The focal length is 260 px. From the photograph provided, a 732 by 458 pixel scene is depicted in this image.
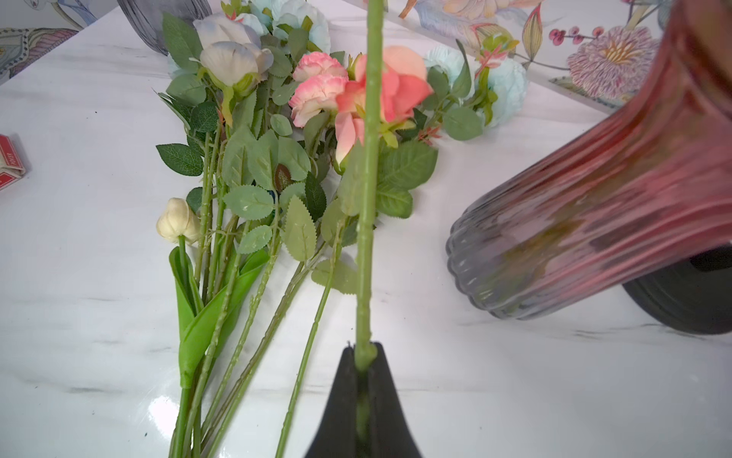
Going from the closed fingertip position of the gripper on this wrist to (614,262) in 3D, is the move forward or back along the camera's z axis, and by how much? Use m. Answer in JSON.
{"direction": "forward", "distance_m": 0.026}

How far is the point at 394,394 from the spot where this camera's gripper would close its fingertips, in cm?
2.4

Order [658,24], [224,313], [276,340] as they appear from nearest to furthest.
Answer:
1. [224,313]
2. [276,340]
3. [658,24]

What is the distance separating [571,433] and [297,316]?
24.4 cm

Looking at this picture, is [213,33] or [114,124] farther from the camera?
[114,124]

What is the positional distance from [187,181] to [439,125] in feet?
0.936

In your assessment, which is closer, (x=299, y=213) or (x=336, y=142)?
(x=299, y=213)

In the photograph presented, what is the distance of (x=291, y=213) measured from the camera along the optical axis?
0.235m

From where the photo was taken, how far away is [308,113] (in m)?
0.255

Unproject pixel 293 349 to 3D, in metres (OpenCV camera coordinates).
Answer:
(-0.058, 0.109, 0.230)

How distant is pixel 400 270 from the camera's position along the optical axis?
0.834ft

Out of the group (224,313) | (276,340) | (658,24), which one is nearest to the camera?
(224,313)

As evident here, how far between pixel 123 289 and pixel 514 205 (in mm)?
350

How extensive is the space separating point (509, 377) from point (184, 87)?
0.412 m

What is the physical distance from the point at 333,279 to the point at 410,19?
0.409 m

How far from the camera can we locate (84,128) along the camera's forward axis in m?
0.323

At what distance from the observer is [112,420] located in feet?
0.699

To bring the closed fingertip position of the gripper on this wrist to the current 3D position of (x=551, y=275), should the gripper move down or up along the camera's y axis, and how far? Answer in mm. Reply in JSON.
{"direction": "up", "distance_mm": 20}

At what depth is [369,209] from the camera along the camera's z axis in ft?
0.268

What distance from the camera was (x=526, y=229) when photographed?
0.156 metres

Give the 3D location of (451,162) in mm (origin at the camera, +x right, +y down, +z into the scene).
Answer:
(110, -62, 298)

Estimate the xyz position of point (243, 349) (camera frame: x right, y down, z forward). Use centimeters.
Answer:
(-10.2, 10.8, 22.9)

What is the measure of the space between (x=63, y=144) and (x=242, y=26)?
278mm

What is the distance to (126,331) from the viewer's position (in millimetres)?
237

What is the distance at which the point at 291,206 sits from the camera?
235 mm

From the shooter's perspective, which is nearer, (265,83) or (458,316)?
(458,316)

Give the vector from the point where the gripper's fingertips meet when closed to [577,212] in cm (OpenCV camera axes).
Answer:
(10.9, -5.4, 3.2)
